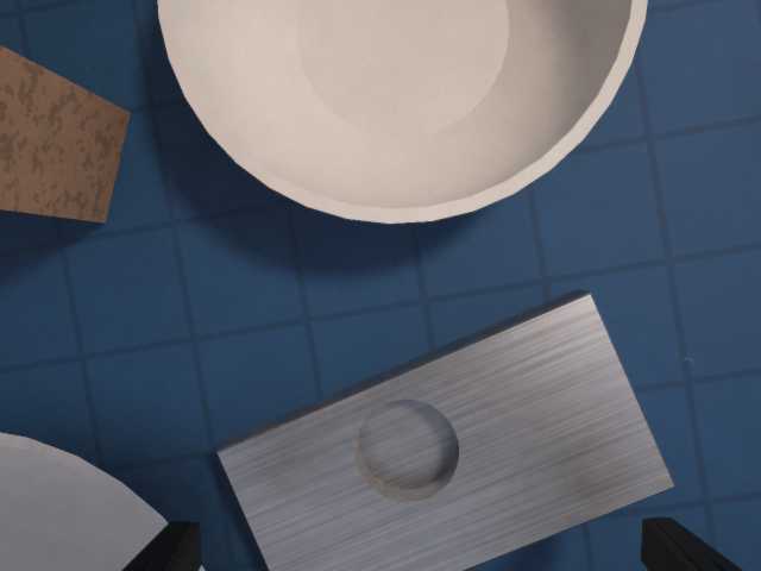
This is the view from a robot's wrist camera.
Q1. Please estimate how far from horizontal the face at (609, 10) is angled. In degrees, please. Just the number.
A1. 68

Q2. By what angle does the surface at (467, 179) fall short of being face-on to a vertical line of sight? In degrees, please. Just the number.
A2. 59

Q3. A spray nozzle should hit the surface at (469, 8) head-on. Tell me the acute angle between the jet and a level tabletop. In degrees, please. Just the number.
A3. 90

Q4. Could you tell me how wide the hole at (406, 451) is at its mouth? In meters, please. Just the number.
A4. 0.025

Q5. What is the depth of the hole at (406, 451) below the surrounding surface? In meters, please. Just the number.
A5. 0.009

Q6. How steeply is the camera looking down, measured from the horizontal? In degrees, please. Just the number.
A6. 86

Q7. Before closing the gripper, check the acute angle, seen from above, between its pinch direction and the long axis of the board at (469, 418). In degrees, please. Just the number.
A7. 24

